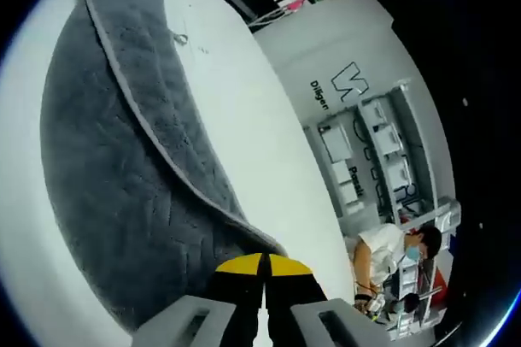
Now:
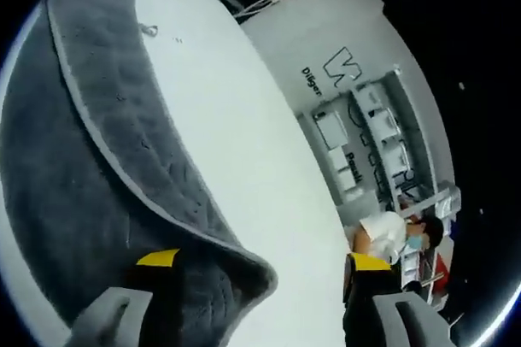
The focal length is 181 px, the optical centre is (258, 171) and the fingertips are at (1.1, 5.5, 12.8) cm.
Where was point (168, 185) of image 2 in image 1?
[203, 177]
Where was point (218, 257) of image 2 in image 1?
[239, 240]
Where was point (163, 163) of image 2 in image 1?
[198, 160]
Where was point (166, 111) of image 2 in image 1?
[199, 119]
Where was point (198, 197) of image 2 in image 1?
[224, 191]
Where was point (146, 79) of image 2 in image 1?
[181, 86]
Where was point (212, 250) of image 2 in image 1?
[235, 233]
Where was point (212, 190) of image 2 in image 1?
[234, 188]
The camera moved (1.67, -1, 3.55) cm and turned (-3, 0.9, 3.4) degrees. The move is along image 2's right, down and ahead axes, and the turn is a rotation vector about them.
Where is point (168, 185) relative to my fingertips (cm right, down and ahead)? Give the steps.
Same point in image 1: (203, 177)
Lens distortion: too large to triangulate
Depth ≈ 13.4 cm
Right of the camera ≈ -7.3 cm
Down from the camera ≈ 1.1 cm
From the fingertips = (right, down, depth) − fingertips = (-7.3, 1.1, 13.4) − (1.1, 5.5, 12.8) = (-8.4, -4.4, 0.6) cm
Between the fingers? no
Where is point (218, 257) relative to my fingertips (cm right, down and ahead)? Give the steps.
Same point in image 1: (239, 240)
Lens distortion: too large to triangulate
Depth ≈ 13.5 cm
Right of the camera ≈ -3.3 cm
Down from the camera ≈ 7.1 cm
From the fingertips = (right, down, depth) − fingertips = (-3.3, 7.1, 13.5) − (1.1, 5.5, 12.8) = (-4.4, 1.6, 0.7) cm
Between the fingers? maybe
